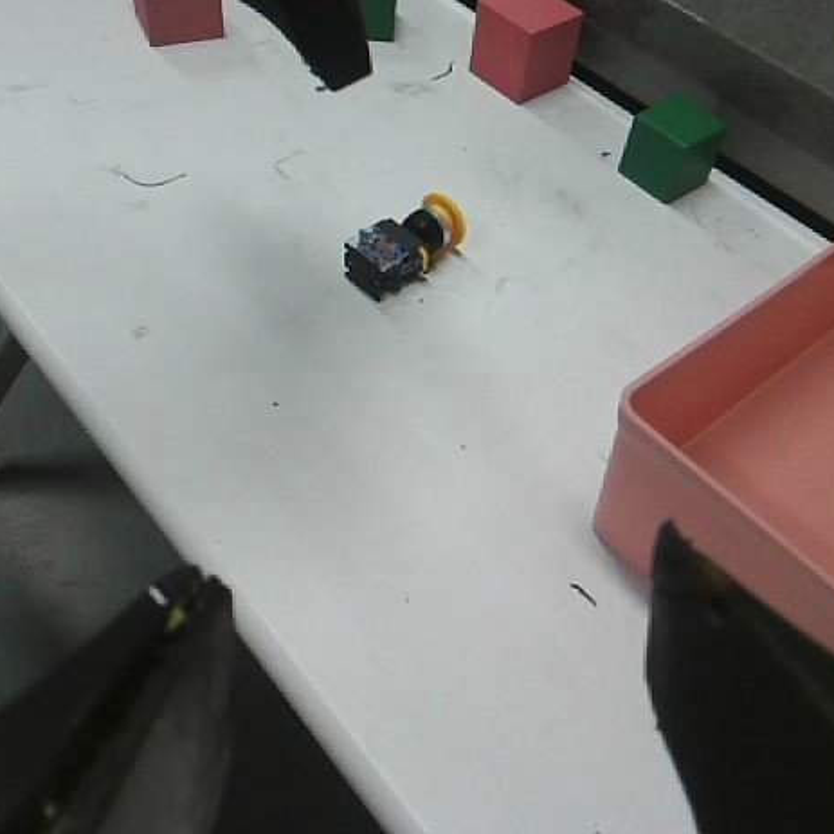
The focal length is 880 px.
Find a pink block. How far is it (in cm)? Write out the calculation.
Location: (528, 27)
Edge pixels: (476, 32), (575, 52)
Apparent size = √((575 − 476)² + (52 − 32)²) = 101 px
True size ≈ 8.0 cm
Depth = focal length × true size / apparent size = 880 × 8.0 / 101 = 69.7 cm
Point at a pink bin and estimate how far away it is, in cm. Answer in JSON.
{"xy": [816, 442], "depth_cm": 51.0}
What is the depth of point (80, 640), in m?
1.15
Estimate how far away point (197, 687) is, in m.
0.10
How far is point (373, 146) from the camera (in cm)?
65.9
